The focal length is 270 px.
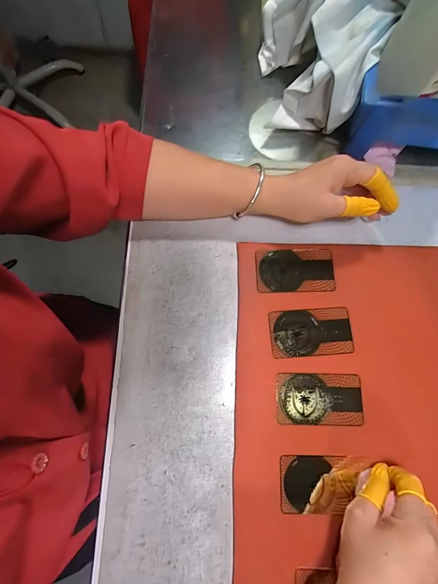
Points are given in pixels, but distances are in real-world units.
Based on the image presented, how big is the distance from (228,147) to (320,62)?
129mm

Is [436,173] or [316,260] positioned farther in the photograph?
[436,173]

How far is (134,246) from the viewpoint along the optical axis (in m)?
0.31

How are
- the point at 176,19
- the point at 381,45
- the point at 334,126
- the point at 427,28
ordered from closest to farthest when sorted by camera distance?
the point at 427,28
the point at 381,45
the point at 334,126
the point at 176,19

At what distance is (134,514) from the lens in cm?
25.4

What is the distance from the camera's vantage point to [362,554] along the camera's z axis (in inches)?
8.02

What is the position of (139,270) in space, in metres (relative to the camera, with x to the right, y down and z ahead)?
(-0.089, -0.024, 0.304)

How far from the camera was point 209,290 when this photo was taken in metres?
0.30

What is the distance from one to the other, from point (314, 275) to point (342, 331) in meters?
0.07

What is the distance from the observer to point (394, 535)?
0.20 meters

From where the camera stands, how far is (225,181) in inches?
11.07

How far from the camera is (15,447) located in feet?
0.57

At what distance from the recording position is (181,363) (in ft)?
0.94

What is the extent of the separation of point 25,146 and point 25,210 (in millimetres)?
44

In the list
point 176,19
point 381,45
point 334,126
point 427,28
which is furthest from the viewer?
point 176,19

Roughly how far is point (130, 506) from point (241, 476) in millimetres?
107

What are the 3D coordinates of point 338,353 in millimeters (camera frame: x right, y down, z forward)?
(124, 63, 283)

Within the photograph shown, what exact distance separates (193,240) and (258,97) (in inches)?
9.31

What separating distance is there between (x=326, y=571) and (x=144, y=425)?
0.670 ft

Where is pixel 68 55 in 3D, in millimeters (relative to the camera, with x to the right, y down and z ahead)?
(-711, -1112, 1288)

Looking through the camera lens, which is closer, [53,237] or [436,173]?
[53,237]

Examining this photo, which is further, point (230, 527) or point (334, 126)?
point (334, 126)

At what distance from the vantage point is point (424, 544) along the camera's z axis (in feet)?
0.63
